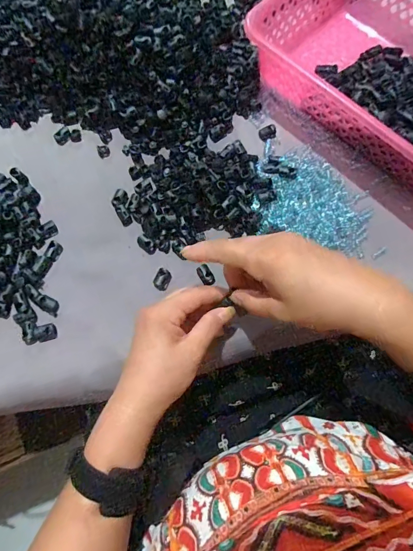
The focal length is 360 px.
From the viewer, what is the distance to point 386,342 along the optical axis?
26.9 centimetres

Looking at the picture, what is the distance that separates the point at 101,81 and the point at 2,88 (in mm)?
125

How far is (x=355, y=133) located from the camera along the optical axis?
0.412 m

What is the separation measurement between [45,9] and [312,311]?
0.448 m

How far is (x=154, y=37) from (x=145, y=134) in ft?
0.344

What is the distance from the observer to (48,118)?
1.477 feet

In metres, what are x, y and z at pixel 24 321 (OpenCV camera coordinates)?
(-0.185, 0.047, 0.370)

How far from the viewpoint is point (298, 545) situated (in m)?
0.210

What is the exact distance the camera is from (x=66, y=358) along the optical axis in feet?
1.206

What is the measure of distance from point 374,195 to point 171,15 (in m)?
0.319

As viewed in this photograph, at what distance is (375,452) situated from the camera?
0.330 metres

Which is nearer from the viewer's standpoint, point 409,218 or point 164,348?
point 164,348

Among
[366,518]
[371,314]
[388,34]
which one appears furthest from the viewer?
[388,34]

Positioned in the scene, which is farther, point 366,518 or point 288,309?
point 288,309

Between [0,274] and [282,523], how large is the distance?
34.0 cm

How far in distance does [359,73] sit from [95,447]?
49.2cm

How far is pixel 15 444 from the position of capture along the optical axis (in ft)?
1.785

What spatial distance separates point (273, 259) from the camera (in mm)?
272

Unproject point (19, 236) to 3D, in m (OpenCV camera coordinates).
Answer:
(-0.203, -0.042, 0.396)

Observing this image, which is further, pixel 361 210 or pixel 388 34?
pixel 388 34

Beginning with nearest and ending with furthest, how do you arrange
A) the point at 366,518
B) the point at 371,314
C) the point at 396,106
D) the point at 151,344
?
the point at 366,518 < the point at 371,314 < the point at 151,344 < the point at 396,106

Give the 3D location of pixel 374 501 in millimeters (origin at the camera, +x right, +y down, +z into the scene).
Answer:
(97, 130, 210)

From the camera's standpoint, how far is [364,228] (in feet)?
1.331
